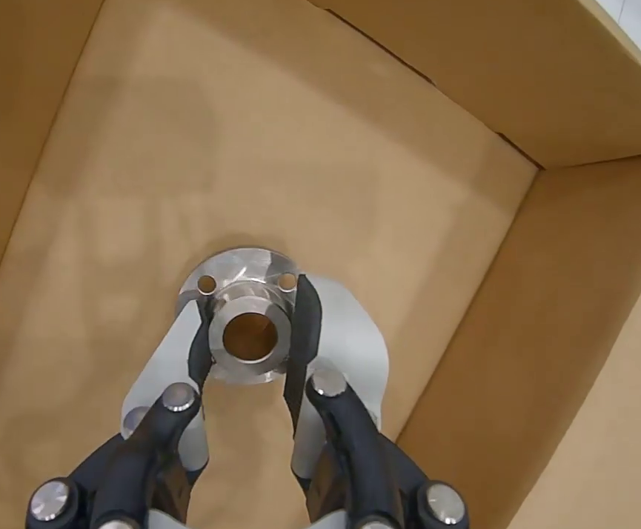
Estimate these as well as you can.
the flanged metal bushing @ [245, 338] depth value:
13.8 centimetres
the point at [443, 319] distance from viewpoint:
18.1 centimetres
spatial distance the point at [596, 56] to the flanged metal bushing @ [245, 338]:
15.0 centimetres
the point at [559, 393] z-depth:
13.9 centimetres
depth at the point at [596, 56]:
12.1 centimetres
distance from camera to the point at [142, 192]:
13.3 centimetres
